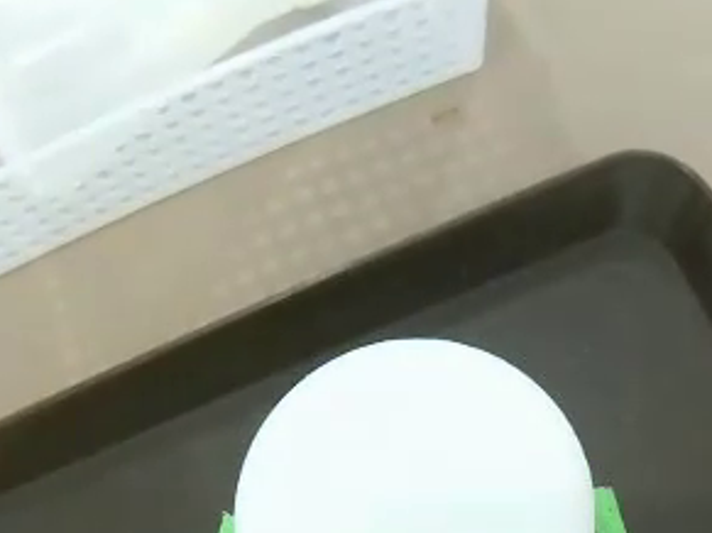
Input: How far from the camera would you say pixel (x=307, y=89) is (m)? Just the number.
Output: 0.357
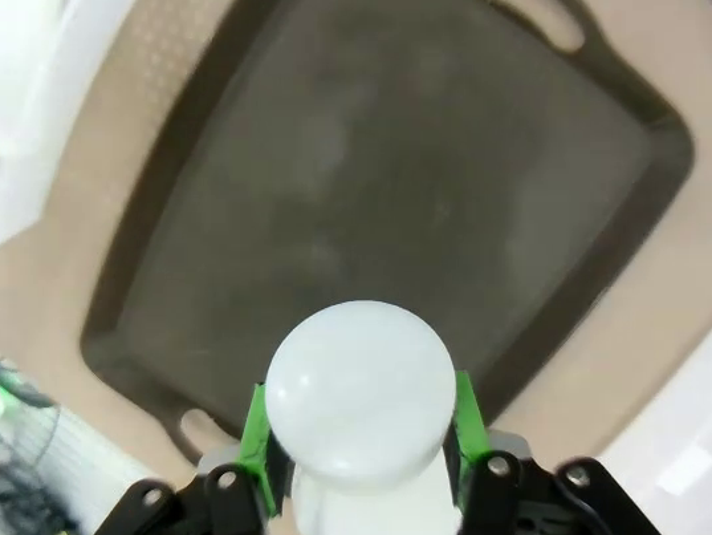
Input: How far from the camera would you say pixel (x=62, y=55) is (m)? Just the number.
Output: 0.233
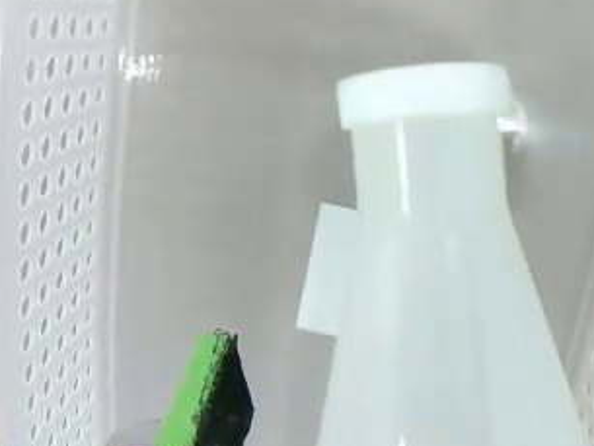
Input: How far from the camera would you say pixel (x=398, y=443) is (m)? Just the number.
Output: 0.189
